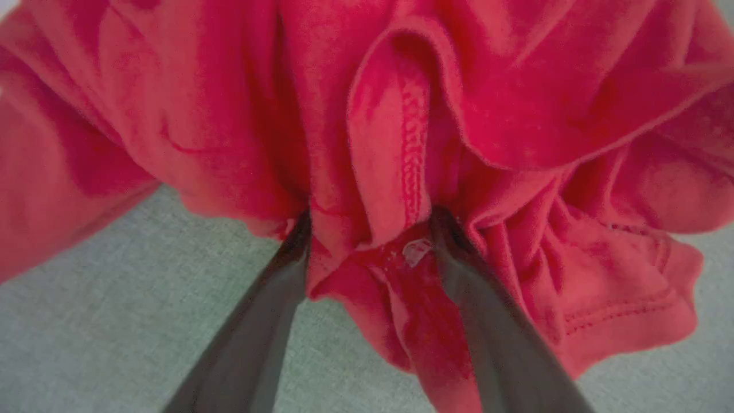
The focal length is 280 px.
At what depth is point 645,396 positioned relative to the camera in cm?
12.6

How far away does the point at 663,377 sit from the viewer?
0.127 meters

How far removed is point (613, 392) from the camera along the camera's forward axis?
0.405 feet

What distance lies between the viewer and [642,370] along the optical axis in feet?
0.408

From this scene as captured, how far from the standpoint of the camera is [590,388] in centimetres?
12.0

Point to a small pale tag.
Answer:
(417, 251)
